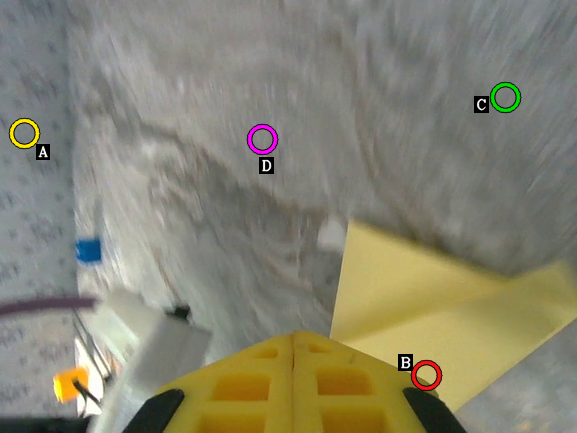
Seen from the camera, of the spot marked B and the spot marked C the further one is the spot marked B.
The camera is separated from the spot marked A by 53.1 cm.
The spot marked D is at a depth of 20.2 cm.
